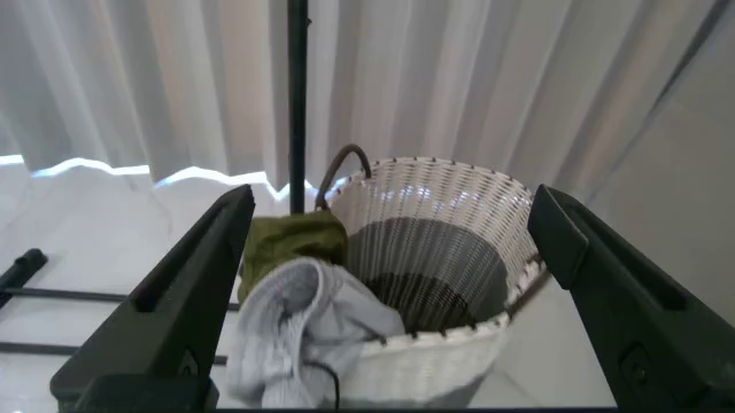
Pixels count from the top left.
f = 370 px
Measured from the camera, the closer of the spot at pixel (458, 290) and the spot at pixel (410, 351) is the spot at pixel (410, 351).
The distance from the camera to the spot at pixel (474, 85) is 113.7 cm.
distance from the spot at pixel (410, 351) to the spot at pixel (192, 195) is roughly 107.2 cm
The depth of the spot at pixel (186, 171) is 133.7 cm.
